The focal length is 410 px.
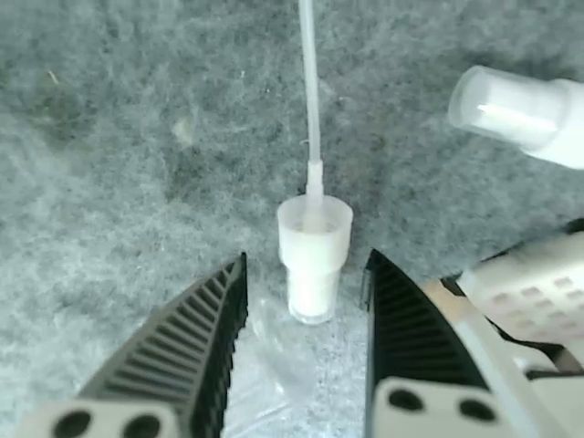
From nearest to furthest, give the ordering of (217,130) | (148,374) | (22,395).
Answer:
(148,374) → (217,130) → (22,395)

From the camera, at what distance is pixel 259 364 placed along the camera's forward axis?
0.176 metres

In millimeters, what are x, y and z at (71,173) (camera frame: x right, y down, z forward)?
(-63, -13, 124)

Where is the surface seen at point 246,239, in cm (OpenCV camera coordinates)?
(-1.3, 0.8, 14.2)

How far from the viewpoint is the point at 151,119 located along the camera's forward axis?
116 mm

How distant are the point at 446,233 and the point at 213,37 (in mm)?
101

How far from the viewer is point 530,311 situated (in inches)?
5.66

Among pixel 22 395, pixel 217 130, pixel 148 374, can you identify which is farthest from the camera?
pixel 22 395

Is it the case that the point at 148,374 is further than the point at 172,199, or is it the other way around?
the point at 172,199

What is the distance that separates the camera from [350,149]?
0.126 meters

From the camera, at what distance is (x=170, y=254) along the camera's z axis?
0.143 meters

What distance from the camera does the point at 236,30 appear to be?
0.107 meters

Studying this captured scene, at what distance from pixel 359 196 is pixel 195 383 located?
0.260 feet

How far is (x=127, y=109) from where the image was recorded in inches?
4.53

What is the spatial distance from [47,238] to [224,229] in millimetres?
57

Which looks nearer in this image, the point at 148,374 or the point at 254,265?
the point at 148,374

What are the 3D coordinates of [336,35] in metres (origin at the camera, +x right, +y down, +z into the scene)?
(0.014, -0.048, 0.110)

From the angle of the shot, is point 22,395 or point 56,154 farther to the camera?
point 22,395

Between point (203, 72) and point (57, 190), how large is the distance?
0.058m

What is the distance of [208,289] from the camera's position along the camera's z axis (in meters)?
0.115

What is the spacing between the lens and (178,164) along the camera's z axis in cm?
12.4

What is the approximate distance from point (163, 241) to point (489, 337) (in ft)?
0.373

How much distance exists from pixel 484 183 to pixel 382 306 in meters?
0.064
